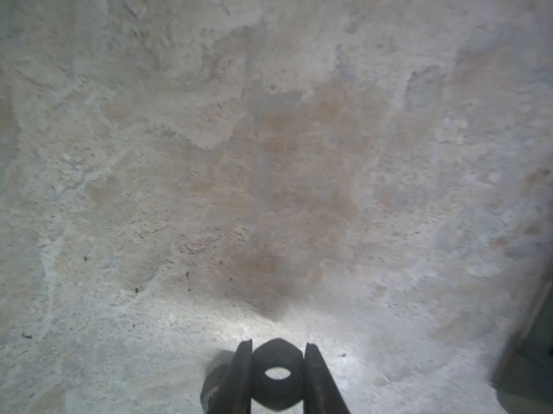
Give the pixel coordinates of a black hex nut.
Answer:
(277, 373)

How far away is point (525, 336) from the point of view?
0.398 ft

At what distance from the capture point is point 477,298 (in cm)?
11.9

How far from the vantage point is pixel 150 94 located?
101mm

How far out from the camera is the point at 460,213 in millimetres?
114

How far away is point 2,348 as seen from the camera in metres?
0.11

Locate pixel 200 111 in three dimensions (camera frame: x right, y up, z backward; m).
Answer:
(-0.033, 0.038, -0.103)

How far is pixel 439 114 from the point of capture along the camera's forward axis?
4.26 inches

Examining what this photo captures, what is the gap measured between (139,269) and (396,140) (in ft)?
0.43

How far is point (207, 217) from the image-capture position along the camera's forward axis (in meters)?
0.11

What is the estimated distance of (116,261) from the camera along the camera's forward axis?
0.11 metres

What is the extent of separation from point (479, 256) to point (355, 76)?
0.339 feet

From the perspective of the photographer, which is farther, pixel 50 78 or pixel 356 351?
pixel 356 351

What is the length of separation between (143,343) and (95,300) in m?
0.03

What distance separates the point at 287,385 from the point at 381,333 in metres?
0.06

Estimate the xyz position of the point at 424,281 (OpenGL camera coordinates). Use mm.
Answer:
(75, -36, -116)
